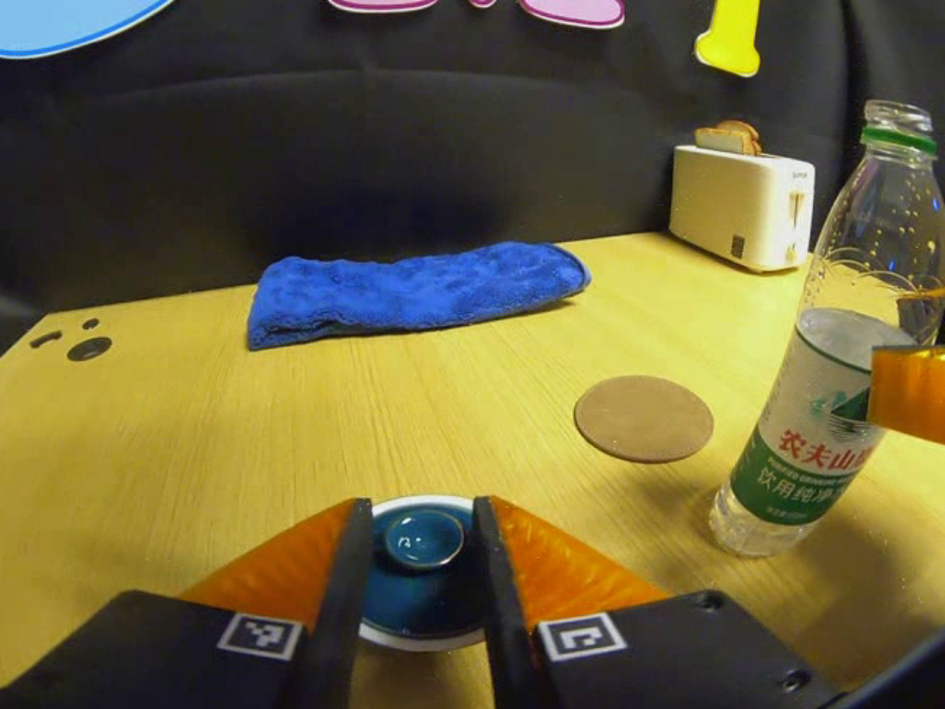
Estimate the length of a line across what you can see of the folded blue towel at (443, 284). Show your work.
Physical size ≈ 33.9 cm
Opposite edges: (251, 306), (586, 268)
Size in pixels = √((586 - 251)² + (306 - 268)²) = 337 px
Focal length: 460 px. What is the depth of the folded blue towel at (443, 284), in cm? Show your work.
Distance from the camera = focal length · physical size / size in pixels = 460 · 33.9 / 337 = 46.3 cm
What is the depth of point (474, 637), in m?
0.094
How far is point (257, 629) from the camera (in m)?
0.059
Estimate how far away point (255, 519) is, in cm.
20.8
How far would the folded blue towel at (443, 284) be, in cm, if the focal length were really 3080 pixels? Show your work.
Distance from the camera = focal length · physical size / size in pixels = 3080 · 33.9 / 337 = 309.8 cm
